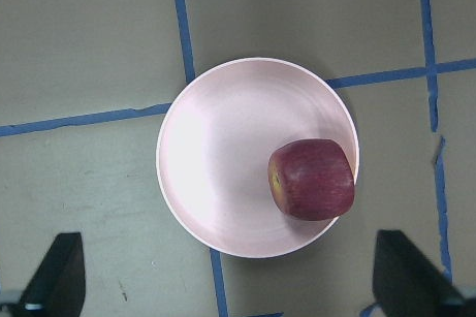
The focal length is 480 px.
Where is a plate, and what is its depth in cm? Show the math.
Position in the image: (216, 160)
Edges: (257, 58), (257, 257)
Apparent span = 257 - 58 = 199 px
Actual span ≈ 19.8 cm
Distance from the camera = focal length · actual span / apparent span = 480 · 19.8 / 199 = 47.8 cm
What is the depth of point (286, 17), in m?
0.480
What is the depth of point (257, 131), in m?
0.490
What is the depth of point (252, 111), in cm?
48.7
